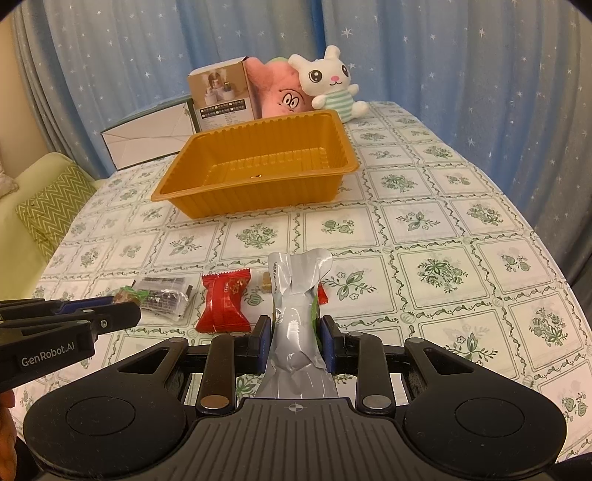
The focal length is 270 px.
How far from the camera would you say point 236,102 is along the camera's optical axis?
0.540 meters

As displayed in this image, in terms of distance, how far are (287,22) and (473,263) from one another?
2.391ft

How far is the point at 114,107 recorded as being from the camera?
906 mm

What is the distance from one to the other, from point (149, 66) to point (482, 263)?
112.8 centimetres

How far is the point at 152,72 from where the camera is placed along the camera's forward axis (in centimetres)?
74.9

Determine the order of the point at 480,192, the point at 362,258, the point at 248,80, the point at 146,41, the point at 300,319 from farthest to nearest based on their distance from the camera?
the point at 146,41, the point at 248,80, the point at 480,192, the point at 362,258, the point at 300,319

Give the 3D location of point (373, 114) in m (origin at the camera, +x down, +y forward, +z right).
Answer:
(-0.346, 0.596, 0.190)

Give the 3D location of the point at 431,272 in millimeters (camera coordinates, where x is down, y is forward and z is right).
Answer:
(16, 256, 138)

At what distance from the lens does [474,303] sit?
0.220 m

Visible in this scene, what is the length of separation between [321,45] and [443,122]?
0.444 metres

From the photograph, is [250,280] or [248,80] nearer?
[250,280]

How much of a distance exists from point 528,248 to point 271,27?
819mm

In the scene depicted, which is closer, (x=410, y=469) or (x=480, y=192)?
(x=410, y=469)

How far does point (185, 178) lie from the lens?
1.321ft

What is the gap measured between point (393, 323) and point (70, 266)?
19.47 inches

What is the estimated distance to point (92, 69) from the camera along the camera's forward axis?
0.759 metres

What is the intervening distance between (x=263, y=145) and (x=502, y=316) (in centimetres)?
44.6

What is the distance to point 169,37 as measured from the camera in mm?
647

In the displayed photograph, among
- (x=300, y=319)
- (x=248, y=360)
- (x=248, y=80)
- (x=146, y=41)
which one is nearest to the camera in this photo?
(x=248, y=360)

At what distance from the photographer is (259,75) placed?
51.4 cm

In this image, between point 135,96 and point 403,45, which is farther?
point 135,96

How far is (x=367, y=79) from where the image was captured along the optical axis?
2.109 feet

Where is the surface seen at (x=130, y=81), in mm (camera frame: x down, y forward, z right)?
(-692, 792, -657)
